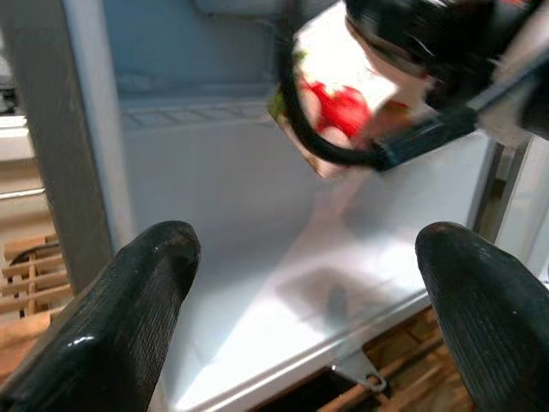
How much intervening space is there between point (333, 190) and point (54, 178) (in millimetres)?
419

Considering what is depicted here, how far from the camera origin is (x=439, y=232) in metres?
0.09

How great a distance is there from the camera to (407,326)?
1.267 feet

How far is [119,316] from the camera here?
61 millimetres

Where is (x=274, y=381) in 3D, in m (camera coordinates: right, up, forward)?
(-0.002, -0.142, 0.286)

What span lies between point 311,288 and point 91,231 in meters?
0.26

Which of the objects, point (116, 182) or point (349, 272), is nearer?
point (116, 182)

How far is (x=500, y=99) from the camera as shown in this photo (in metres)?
0.12

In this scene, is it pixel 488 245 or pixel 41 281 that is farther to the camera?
pixel 41 281

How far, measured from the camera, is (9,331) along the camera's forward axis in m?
0.36

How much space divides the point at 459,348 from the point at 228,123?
35.3cm

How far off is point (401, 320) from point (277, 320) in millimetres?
140

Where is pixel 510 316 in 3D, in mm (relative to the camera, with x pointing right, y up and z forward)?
(43, -20, 63)

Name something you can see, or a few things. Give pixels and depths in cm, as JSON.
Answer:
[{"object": "carton", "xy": [340, 106], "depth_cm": 16.0}]

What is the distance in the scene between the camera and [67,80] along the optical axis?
13.6 centimetres

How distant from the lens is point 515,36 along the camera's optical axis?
135 millimetres

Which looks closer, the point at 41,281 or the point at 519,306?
the point at 519,306

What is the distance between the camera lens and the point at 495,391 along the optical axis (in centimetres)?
6.7
